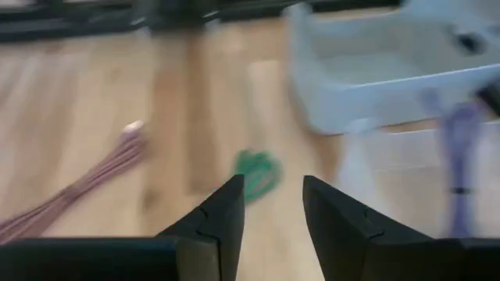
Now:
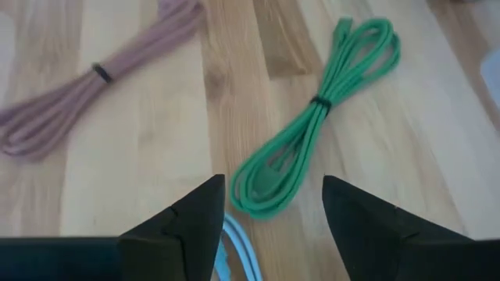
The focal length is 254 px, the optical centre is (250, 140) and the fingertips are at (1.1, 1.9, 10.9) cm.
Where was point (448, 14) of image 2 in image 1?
[315, 145]
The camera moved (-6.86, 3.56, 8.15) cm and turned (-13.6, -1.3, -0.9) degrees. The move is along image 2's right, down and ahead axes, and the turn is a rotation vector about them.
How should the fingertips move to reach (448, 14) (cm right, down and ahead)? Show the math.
Match in image 1: (315, 145)
Lens distortion: small
Corrected for the turn = (315, 145) rotated by (13.6, 1.3, 0.9) degrees = (323, 85)
Shift in x = 323 - 448 = -125 px
Pixels from centre = 323 - 250 = 73 px
Depth = (focal length * move right - pixels from centre * move ahead) / shift = (254 * (-6.86) - 73 * 8.15) / (-125) = (-1742.44 - 594.95) / (-125) = -2337.39 / (-125) = 18.7 cm
Right of the camera ≈ 14.8 cm
Down from the camera ≈ -9.4 cm
Offset = (right, down, depth) - fingertips = (14.8, -9.4, 18.7) - (1.1, 1.9, 10.9) = (13.7, -11.3, 7.8) cm
Between the fingers? no
